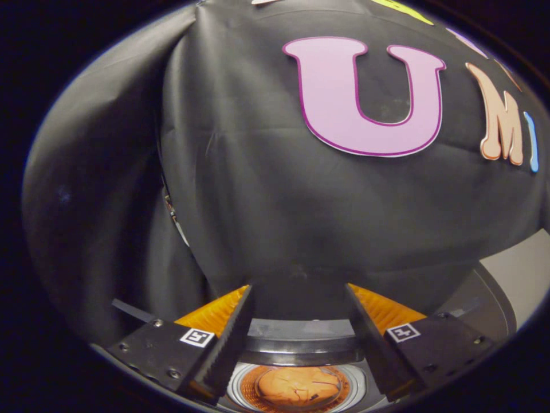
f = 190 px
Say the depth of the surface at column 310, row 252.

Approximately 37.2 centimetres.

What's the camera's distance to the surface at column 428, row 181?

Approximately 26.4 centimetres.

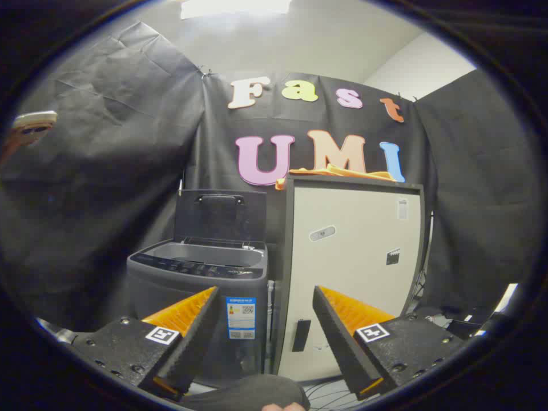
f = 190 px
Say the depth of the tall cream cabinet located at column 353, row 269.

Approximately 36.5 centimetres.

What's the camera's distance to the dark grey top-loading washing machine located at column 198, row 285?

Approximately 32.4 centimetres.

